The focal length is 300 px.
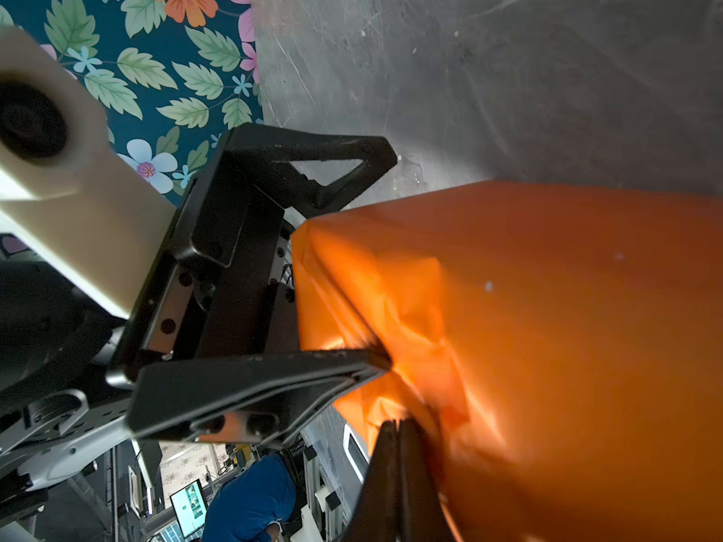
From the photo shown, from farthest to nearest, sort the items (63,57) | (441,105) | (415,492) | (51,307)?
(63,57) → (441,105) → (51,307) → (415,492)

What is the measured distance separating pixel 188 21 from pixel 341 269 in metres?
0.59

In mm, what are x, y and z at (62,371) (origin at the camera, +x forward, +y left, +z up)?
(173, 149, -47)

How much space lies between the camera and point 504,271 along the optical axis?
0.07 m

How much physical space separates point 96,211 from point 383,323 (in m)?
0.11

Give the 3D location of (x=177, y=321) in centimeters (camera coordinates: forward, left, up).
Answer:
(13.7, 7.6, -2.0)

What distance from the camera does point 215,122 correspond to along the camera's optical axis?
0.57 metres

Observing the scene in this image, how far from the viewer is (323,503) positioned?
0.77 m

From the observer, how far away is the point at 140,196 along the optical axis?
133 millimetres

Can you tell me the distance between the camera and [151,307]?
0.14 m

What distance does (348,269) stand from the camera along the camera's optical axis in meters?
0.10

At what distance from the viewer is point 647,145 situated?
0.382 ft

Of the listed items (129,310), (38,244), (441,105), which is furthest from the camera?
(441,105)

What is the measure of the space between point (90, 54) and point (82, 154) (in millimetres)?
519

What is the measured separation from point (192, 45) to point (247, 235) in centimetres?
50.8

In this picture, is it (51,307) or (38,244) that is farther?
(51,307)

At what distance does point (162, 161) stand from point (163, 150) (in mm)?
17

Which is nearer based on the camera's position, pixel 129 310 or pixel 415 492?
pixel 415 492

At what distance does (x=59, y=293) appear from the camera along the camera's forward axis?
166mm

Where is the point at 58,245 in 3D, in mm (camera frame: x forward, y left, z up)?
(106, 93, 8)

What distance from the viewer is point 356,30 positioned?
10.32 inches

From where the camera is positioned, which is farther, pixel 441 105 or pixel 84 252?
pixel 441 105
